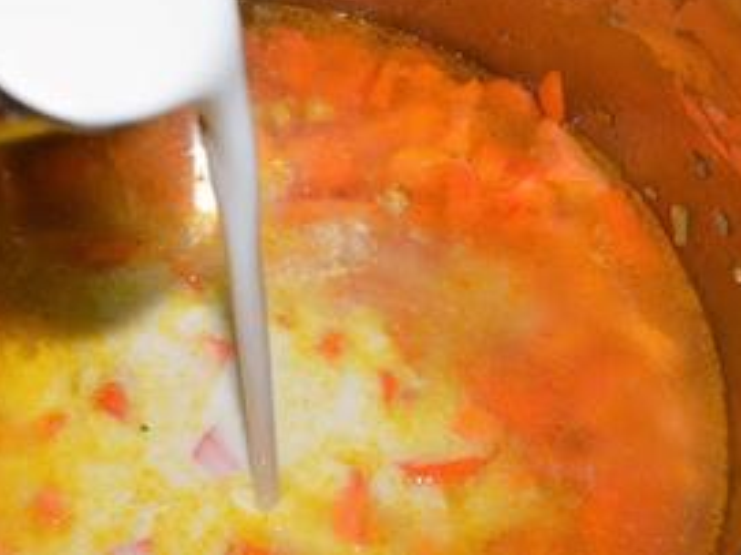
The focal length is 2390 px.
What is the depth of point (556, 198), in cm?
66.8
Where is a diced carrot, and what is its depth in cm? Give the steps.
Location: (441, 471)
Edge pixels: (403, 474), (488, 460)
Span in the image = √((488 - 403)² + (474 - 460)²) = 86 px
True span ≈ 2.1 cm
Distance from the camera = focal length × true span / span in the image = 2390 × 2.1 / 86 = 58.4 cm
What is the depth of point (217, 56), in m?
0.497
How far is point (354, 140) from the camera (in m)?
0.679
